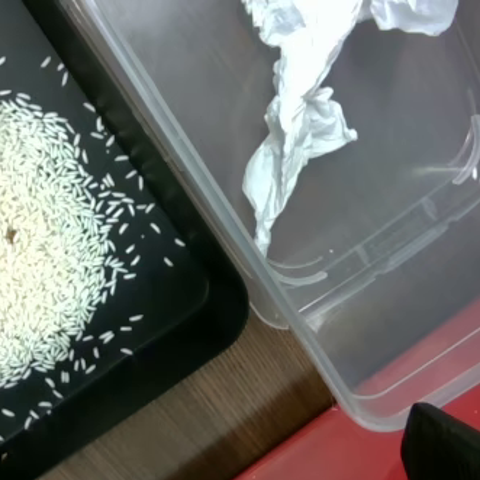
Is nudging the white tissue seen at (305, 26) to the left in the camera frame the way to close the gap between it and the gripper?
Yes.
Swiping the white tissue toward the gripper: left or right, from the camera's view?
Left.
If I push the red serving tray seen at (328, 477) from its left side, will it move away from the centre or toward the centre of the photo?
Away from the centre.
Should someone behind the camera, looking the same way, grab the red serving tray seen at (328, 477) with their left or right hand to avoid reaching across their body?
Right.
